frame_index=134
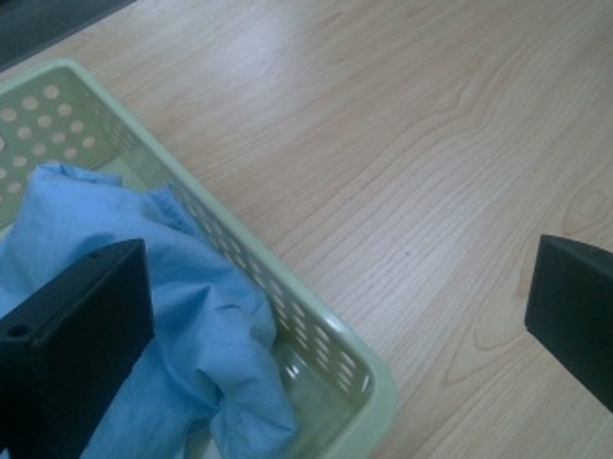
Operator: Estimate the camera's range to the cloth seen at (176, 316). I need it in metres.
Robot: 0.186 m
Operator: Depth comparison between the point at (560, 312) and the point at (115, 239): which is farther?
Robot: The point at (115, 239)
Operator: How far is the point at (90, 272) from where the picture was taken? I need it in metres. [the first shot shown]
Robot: 0.076 m
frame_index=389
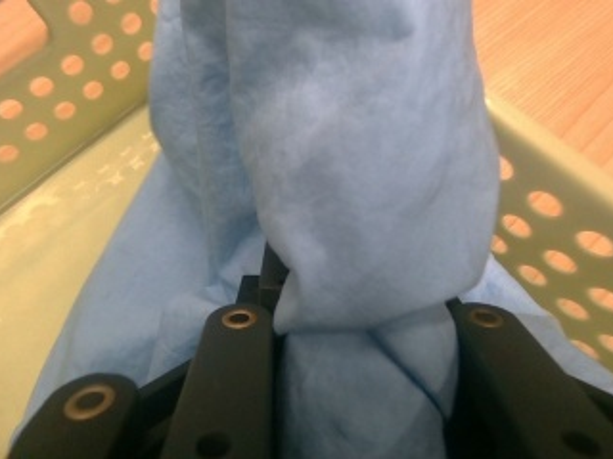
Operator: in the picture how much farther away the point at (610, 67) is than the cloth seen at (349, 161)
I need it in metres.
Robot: 0.134 m
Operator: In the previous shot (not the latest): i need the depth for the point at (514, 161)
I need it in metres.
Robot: 0.300 m
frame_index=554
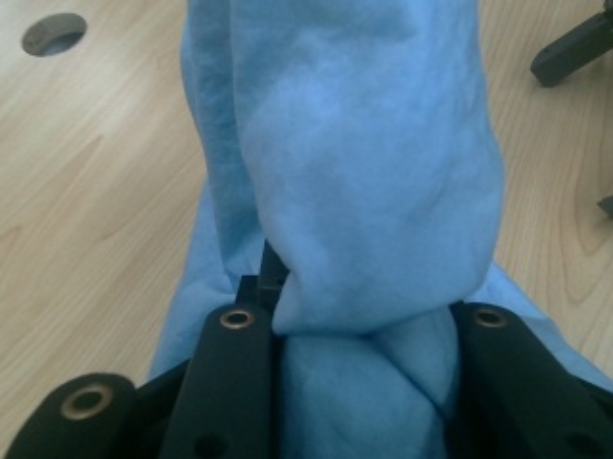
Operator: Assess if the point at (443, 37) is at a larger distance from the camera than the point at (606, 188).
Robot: No
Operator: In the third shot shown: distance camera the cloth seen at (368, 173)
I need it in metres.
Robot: 0.066 m
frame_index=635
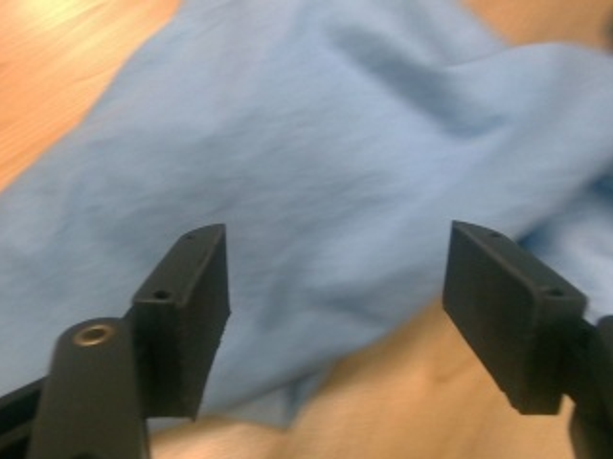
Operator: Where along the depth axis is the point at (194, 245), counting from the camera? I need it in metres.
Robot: 0.090 m
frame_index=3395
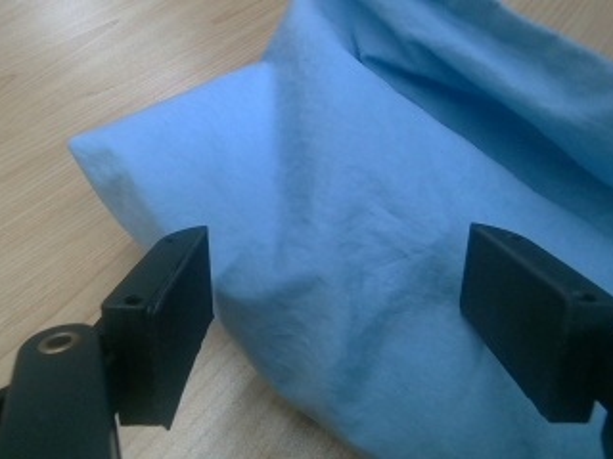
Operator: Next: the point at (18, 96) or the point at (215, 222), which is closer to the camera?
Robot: The point at (215, 222)
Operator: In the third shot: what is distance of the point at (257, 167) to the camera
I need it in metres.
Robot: 0.074 m
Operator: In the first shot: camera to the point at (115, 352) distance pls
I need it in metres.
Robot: 0.078 m
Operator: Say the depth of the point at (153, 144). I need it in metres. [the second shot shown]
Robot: 0.194 m
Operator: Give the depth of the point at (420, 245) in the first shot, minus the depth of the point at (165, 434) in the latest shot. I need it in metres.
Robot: 0.145 m
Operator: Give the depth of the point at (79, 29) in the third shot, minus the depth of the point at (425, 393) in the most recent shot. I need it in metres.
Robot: 0.219 m
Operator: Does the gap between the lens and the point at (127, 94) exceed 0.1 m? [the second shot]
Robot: Yes
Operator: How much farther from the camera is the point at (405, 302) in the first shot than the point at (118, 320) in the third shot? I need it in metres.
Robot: 0.051 m
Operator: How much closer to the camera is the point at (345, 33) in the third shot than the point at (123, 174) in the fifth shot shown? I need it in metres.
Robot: 0.043 m
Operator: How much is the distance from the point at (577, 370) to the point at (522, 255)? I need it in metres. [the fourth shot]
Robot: 0.023 m
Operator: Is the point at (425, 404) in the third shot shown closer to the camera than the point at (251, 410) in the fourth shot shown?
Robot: Yes
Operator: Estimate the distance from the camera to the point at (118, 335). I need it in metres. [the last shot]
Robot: 0.065 m
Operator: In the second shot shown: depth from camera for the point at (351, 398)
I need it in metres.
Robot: 0.069 m
